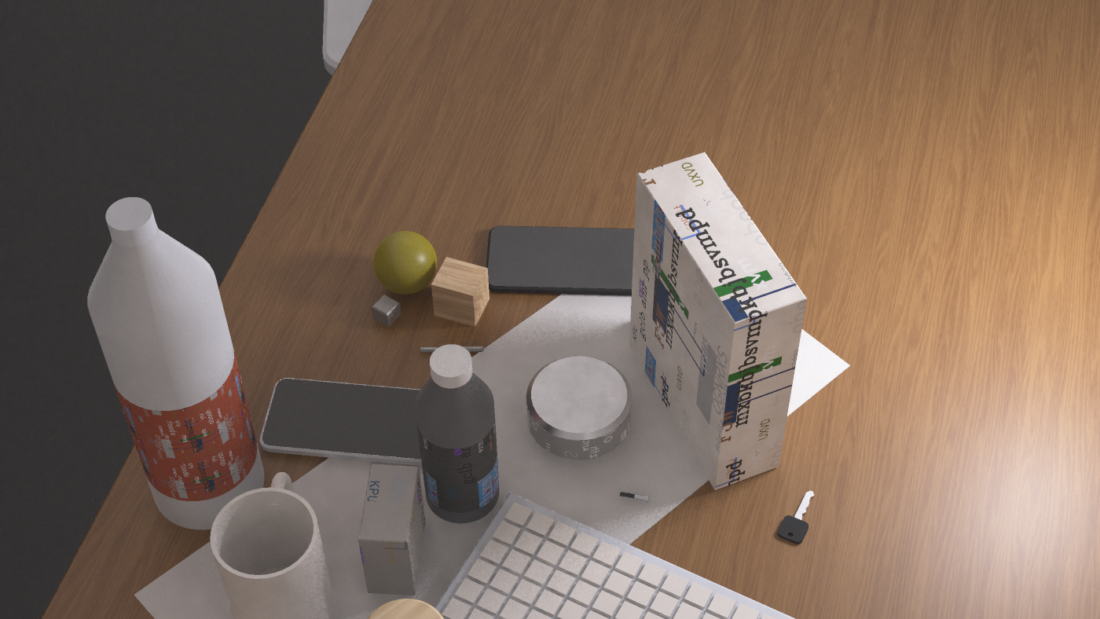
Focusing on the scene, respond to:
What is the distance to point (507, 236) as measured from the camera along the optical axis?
147.0cm

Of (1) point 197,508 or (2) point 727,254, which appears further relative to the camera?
(1) point 197,508

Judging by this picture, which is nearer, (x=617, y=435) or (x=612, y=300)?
(x=617, y=435)

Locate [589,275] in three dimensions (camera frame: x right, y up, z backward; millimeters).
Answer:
(35, 30, -1440)

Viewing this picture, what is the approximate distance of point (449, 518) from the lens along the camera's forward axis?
1284mm

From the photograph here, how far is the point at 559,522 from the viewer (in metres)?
1.267

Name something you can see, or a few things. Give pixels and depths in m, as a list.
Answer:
- can (579, 407): 1.315 m
- key (796, 523): 1.282 m

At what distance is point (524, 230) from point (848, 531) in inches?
15.78

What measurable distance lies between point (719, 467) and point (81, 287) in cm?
162.9

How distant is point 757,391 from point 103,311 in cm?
47.1

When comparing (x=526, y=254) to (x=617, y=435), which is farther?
(x=526, y=254)

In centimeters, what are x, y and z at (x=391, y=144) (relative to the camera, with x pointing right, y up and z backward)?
(-14.9, 15.5, -156.0)

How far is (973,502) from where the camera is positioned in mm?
1296

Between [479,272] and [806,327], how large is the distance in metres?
0.282

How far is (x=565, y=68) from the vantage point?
1626 millimetres

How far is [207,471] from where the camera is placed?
123.2 centimetres

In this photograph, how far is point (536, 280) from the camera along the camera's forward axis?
4.714 ft

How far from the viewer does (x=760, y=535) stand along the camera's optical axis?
50.35 inches
